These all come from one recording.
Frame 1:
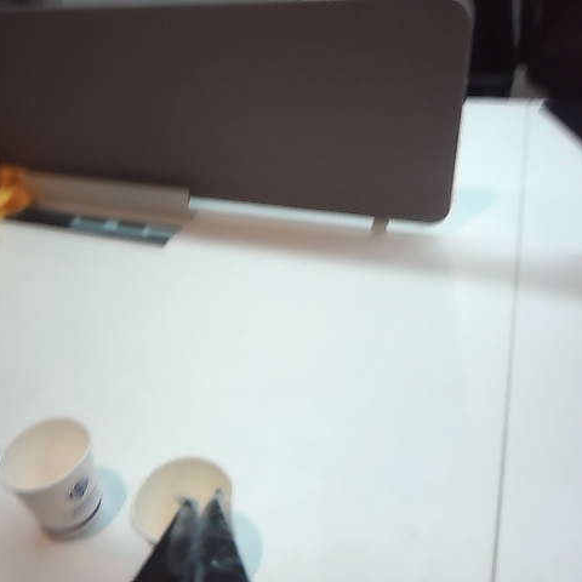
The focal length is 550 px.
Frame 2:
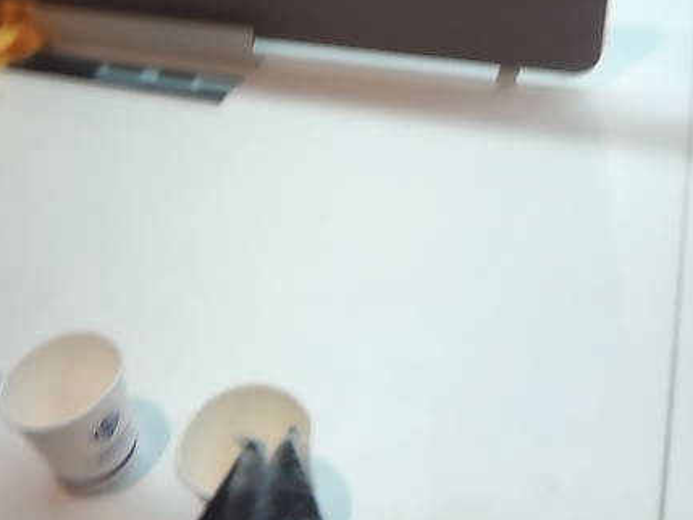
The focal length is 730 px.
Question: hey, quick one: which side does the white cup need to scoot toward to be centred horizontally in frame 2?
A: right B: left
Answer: A

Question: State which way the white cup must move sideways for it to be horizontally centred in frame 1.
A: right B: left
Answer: A

